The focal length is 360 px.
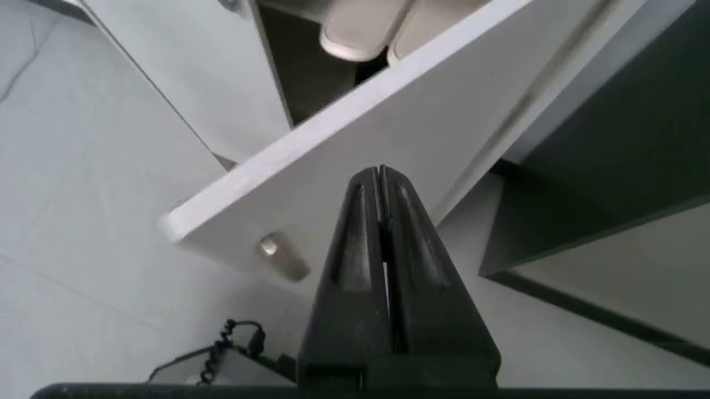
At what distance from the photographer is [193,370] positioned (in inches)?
35.79

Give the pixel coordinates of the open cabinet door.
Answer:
(444, 122)

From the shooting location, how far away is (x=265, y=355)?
2.983 feet

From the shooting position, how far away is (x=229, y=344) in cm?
92.1

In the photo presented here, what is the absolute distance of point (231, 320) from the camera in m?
0.925

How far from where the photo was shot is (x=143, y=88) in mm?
1095

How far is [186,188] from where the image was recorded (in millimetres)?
1008

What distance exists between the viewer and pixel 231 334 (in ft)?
3.043

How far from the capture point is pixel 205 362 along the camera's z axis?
2.953 feet
